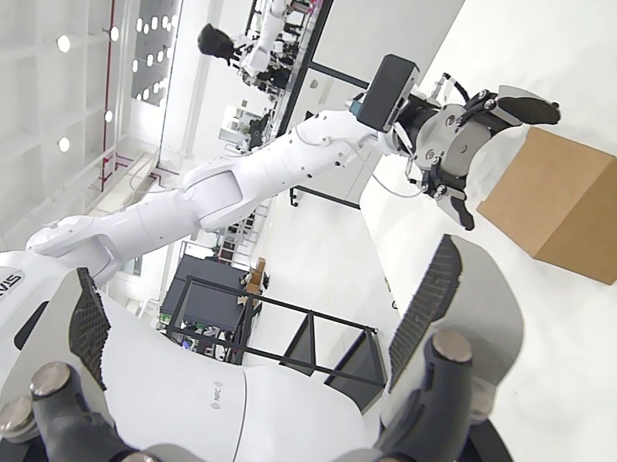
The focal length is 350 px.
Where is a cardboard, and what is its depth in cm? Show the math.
Pixel: (575, 205)
Endpoints: (549, 263), (609, 154)
Apparent span = sqrt((609 - 549)**2 + (263 - 154)**2) = 124 px
Actual span ~ 8.3 cm
Depth = focal length * actual span / apparent span = 350 * 8.3 / 124 = 23.4 cm
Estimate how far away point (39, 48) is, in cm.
437.9
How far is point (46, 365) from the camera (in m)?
0.079
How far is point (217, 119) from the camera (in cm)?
609.8
